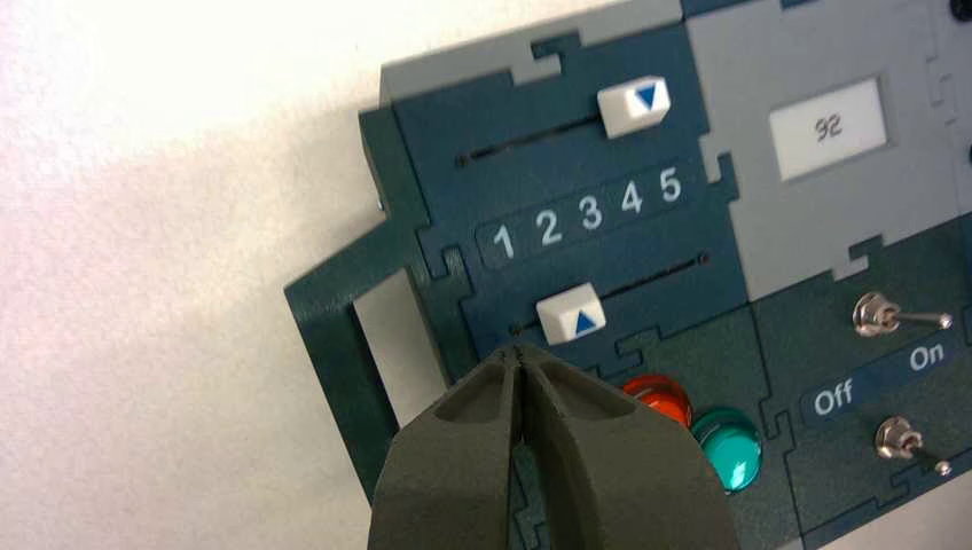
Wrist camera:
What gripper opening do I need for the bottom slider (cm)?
1.9 centimeters
